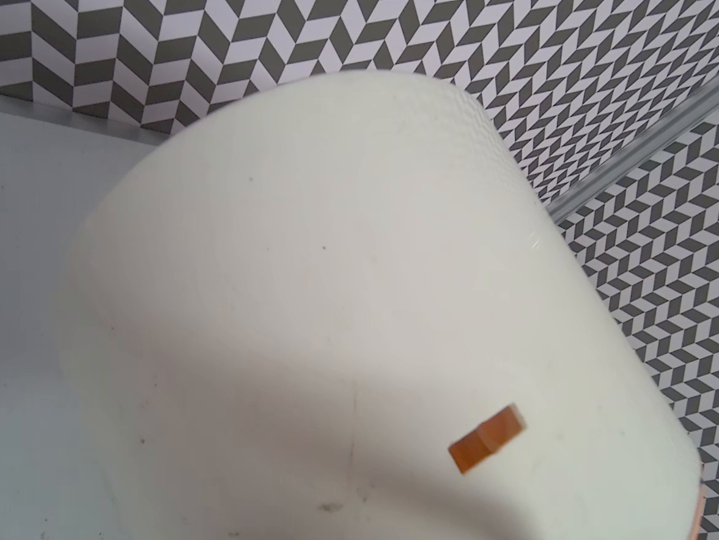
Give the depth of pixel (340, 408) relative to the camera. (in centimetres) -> 9.7 cm.
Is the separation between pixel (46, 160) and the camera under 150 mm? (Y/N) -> N.
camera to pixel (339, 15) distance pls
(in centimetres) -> 36.6 cm.
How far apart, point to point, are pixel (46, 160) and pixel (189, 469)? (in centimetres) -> 30.0 cm.
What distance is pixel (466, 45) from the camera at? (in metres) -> 0.432 m.
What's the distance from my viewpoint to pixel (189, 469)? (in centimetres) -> 10.6 cm.
